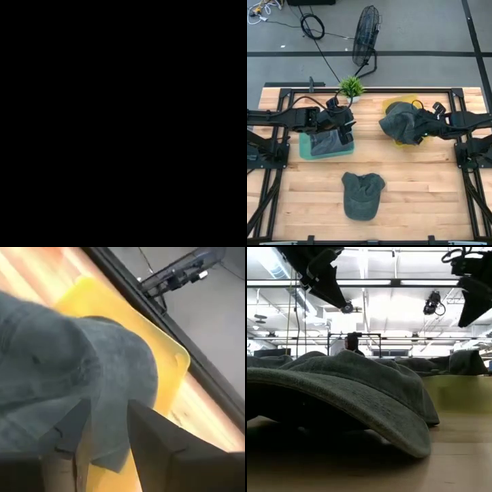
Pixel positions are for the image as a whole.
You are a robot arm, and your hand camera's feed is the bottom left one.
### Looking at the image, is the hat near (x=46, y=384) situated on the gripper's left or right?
left

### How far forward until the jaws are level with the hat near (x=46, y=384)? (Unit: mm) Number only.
80

